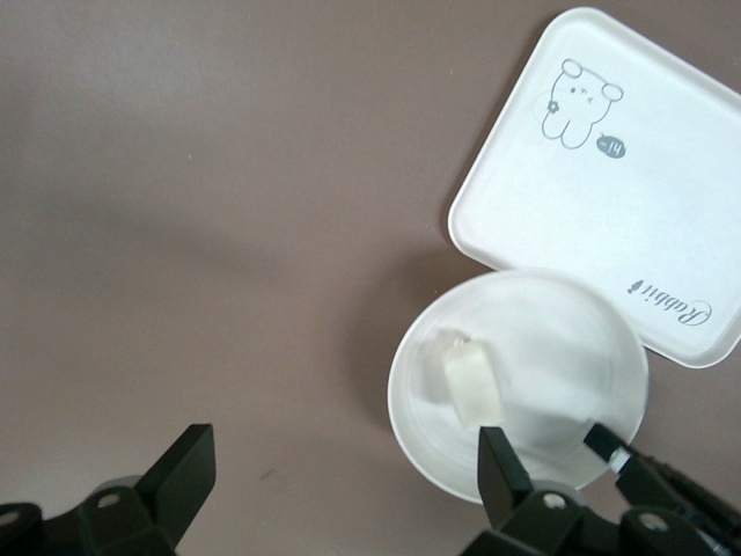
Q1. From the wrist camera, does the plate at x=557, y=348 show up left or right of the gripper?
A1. Right

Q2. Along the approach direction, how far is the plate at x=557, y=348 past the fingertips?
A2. Around 25.2cm

